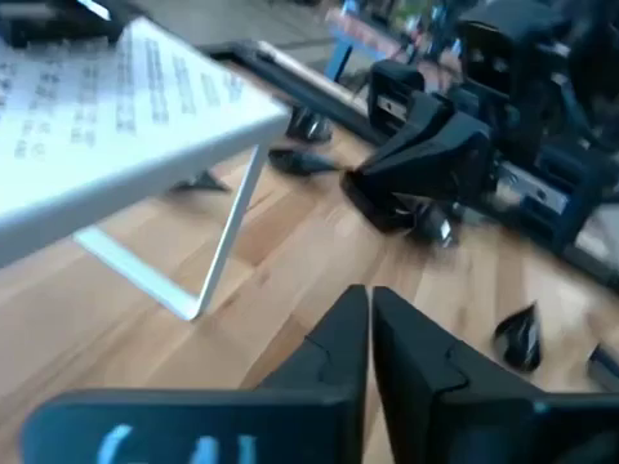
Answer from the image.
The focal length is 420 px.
Does the gap between the lens and pixel (436, 137) exceed 500 millimeters?
1: Yes 2: No
2
How much further away from here is pixel (156, 370) than pixel (96, 53)?
1: 73 millimeters 2: 254 millimeters 3: 137 millimeters
1
what depth is pixel (101, 169) at
1: 70 millimeters 2: 128 millimeters 3: 38 millimeters 4: 21 millimeters
2
